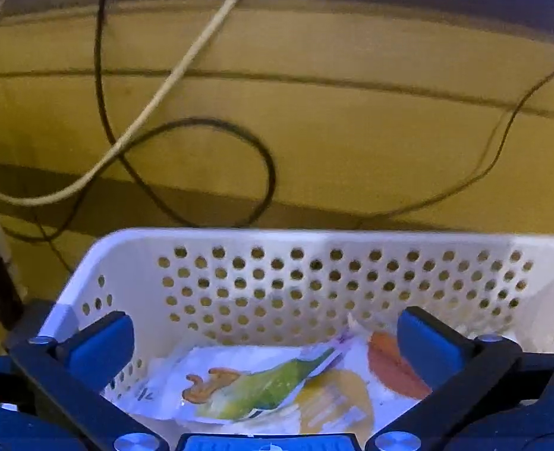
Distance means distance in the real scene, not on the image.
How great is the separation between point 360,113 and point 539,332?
0.707ft

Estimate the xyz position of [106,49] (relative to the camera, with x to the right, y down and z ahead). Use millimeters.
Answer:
(-159, -164, 369)

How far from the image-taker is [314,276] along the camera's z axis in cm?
26.6

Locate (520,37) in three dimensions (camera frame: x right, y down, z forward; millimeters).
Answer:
(184, -139, 275)

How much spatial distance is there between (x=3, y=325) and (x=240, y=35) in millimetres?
363

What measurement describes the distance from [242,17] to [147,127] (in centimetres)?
14.1

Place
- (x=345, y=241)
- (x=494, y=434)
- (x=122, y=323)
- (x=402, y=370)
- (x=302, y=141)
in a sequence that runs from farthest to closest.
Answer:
(x=302, y=141) → (x=345, y=241) → (x=402, y=370) → (x=122, y=323) → (x=494, y=434)

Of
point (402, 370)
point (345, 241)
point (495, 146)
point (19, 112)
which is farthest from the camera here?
point (19, 112)

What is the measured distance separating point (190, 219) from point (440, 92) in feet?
0.879

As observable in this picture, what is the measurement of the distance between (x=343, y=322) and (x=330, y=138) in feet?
0.512

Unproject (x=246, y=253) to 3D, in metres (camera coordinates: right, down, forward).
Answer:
(-0.018, 0.017, 0.260)

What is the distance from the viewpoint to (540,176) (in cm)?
32.5

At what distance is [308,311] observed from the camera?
280mm

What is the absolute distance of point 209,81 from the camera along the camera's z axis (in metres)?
0.361

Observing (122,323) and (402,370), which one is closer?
(122,323)

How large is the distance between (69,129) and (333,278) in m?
0.330

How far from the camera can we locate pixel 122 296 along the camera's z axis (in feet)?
0.857

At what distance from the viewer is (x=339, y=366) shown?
0.224 meters

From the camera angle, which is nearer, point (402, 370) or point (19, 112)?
point (402, 370)

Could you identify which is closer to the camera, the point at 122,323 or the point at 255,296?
the point at 122,323

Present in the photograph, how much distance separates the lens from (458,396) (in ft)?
0.241

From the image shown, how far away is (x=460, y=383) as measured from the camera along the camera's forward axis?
0.256 feet

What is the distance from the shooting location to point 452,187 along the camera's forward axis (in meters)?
0.354
